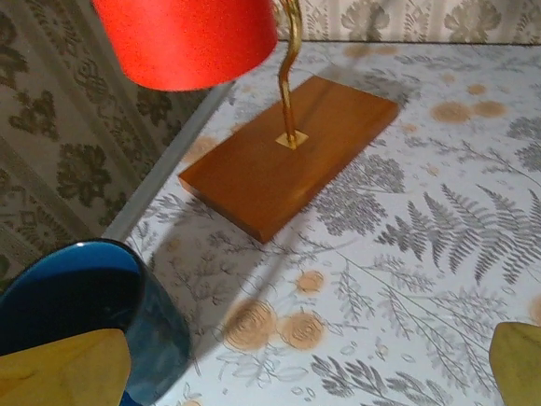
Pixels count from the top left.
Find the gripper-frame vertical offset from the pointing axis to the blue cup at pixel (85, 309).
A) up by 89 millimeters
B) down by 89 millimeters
B
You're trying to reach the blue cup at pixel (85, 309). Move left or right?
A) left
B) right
A
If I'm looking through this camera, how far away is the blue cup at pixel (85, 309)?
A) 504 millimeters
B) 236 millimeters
B
